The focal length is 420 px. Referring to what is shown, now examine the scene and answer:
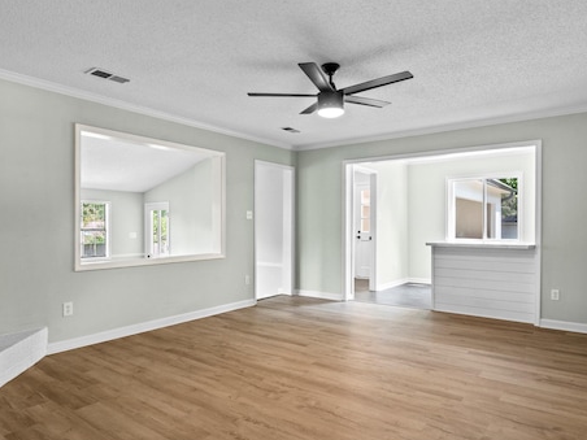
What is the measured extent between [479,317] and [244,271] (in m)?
3.24

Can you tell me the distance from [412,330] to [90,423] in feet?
11.2

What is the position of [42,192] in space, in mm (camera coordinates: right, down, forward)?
(-2320, -253, 3884)

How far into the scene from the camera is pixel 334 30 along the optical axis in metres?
2.82

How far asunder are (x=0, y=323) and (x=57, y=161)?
4.98ft

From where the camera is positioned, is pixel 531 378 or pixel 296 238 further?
pixel 296 238

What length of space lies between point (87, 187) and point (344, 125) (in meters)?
6.49

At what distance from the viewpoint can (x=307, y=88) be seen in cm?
398

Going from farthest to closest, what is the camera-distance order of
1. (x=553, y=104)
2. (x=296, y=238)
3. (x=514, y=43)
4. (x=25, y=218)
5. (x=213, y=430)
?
(x=296, y=238) → (x=553, y=104) → (x=25, y=218) → (x=514, y=43) → (x=213, y=430)

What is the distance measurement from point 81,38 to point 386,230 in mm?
6053

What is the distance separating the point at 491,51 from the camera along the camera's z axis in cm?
316

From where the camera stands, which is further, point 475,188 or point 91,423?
point 475,188

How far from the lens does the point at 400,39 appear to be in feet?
9.75

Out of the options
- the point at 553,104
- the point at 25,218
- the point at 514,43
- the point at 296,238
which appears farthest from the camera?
the point at 296,238

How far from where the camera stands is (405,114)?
195 inches

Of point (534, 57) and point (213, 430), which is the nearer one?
point (213, 430)

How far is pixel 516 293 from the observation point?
5.14 metres

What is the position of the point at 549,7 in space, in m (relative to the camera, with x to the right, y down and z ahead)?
(1.55, -1.29, 2.50)

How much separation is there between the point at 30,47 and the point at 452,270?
526 cm

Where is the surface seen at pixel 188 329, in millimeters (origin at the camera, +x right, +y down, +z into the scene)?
(-1201, 1255, 4829)

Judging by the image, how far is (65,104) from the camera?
160 inches

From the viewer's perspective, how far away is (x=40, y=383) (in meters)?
3.16

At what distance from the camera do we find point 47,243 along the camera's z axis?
3.91m
